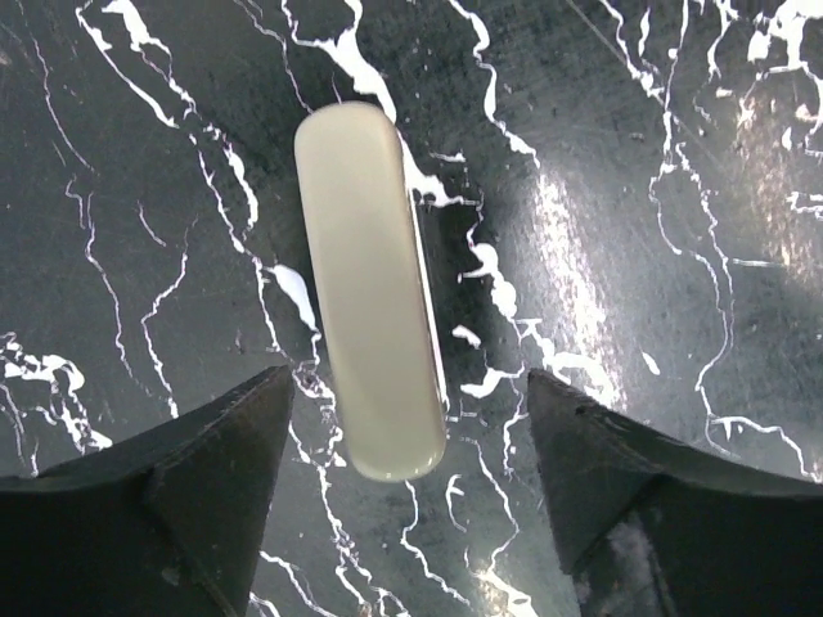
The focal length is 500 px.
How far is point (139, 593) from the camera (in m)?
0.070
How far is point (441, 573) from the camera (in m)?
0.217
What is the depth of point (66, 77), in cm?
16.3
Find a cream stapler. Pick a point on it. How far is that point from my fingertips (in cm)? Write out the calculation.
Where the fingertips would meet: pixel (406, 378), depth ≈ 14.9 cm
Cream stapler: pixel (370, 289), depth ≈ 13.4 cm
Forward = object depth − fingertip depth = 13.4 − 14.9 = -1.5 cm
Right of the fingertips ≈ -0.9 cm
Down from the fingertips ≈ -2.6 cm
Straight-line distance = √(forward² + right² + down²) = √((-1.5)² + (-0.9)² + (-2.6)²) = 3.1 cm
